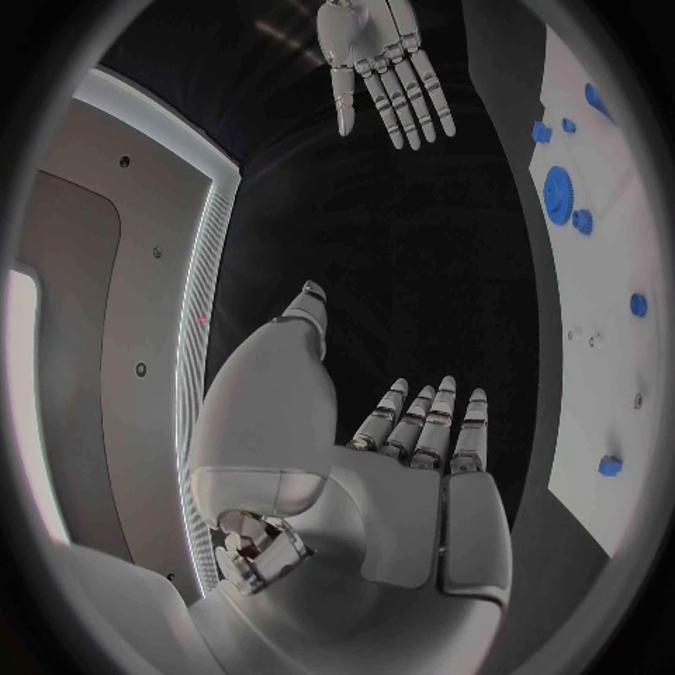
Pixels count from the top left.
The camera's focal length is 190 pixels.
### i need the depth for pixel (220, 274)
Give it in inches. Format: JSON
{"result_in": 43.8}

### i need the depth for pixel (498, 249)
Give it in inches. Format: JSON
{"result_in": 16.3}

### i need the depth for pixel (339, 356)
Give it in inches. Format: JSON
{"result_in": 24.9}

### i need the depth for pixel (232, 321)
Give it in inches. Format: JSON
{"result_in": 38.2}

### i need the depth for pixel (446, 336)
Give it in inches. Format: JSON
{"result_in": 18.5}

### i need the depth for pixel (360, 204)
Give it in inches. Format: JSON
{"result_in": 24.3}

